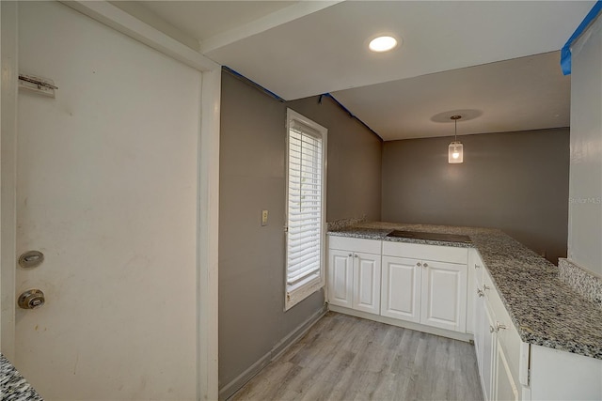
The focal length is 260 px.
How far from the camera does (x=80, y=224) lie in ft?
3.38

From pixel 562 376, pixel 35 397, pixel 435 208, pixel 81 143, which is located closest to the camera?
pixel 35 397

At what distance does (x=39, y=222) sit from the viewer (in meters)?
0.93

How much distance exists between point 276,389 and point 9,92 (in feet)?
6.49

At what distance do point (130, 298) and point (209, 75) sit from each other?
1208 millimetres

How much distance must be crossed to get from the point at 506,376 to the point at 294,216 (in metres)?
1.60

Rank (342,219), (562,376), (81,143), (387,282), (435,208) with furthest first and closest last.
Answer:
(435,208) > (342,219) > (387,282) > (81,143) > (562,376)

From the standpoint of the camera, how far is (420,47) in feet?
4.22

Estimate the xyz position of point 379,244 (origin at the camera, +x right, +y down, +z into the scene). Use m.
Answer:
(0.78, 0.44, 2.63)

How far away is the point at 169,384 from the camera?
53.7 inches

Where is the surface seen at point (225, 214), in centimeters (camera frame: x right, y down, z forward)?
(-46, 9, 161)

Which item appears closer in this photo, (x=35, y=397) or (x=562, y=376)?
(x=35, y=397)

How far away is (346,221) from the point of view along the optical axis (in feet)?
10.5

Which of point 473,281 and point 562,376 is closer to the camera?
point 562,376

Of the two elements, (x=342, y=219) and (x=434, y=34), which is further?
(x=342, y=219)

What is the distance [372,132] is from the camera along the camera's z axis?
402 cm

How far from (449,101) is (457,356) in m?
2.34

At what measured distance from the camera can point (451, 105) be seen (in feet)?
9.16

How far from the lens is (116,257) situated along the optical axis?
1.14m

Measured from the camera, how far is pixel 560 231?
3525mm

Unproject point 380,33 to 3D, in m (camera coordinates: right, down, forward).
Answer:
(0.36, -0.75, 1.18)

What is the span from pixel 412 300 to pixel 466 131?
2735mm

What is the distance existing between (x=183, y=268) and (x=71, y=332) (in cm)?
51
